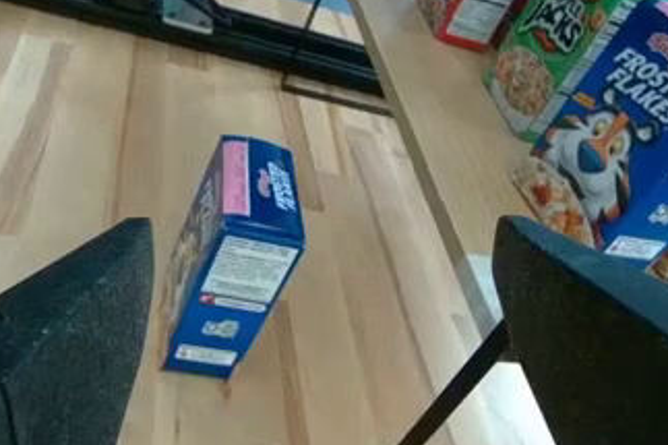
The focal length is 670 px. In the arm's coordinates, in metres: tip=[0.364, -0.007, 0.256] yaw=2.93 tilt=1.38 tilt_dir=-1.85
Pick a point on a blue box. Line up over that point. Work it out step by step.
Blue box: at (236, 251)
Where the gripper would land: below the image
Offset right in the image ~ 0.020 m
Offset up in the image ~ 0.161 m
Image right, in the arm's axes = (cos(yaw), sin(yaw)) = (cos(2.93), sin(2.93)) = (-0.978, 0.210)
Image up, in the arm's axes = (-sin(yaw), cos(yaw)) = (-0.210, -0.978)
Move = offset right * image right + offset up * image up = 0.020 * (-0.978, 0.210) + 0.161 * (-0.210, -0.978) = (-0.053, -0.153) m
Target = tip + move = (0.364, -0.007) + (-0.053, -0.153) = (0.311, -0.160) m
Distance to move = sqrt((-0.053)**2 + (-0.153)**2) = 0.162 m
Lined up before the move (within 0.02 m)? 0.162 >= 0.02, so no
